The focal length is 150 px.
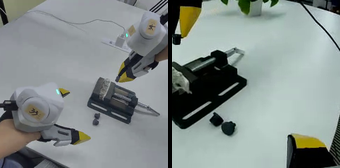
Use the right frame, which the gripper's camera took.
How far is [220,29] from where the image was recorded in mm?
545

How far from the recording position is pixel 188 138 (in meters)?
0.179

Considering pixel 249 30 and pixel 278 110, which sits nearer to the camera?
pixel 278 110

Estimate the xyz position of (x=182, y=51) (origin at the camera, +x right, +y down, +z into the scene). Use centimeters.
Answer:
(-19.7, -9.0, 37.4)

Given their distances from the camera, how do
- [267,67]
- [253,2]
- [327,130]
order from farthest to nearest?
1. [253,2]
2. [267,67]
3. [327,130]

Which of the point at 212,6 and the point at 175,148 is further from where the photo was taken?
the point at 212,6

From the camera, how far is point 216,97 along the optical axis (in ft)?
0.797

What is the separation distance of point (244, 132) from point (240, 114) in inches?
1.39

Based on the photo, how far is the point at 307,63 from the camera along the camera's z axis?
1.302 feet

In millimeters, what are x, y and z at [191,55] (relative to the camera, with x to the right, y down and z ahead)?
(-163, -73, 359)

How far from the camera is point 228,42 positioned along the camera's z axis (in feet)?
1.463

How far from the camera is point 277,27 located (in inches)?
24.83

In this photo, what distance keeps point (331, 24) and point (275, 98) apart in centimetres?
88.1

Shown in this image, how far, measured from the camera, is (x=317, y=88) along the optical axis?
0.310 metres

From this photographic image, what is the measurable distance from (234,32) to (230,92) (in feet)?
1.114

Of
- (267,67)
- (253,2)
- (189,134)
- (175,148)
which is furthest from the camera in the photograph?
(253,2)

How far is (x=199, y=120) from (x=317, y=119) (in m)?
0.189

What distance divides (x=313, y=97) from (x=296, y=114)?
6.3 cm

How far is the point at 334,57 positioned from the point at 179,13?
466 millimetres

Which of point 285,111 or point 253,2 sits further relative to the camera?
point 253,2

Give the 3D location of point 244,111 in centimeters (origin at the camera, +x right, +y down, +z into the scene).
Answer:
(-1.6, 4.3, 23.5)

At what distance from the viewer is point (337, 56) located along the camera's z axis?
1.551 feet

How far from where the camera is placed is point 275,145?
0.195 m
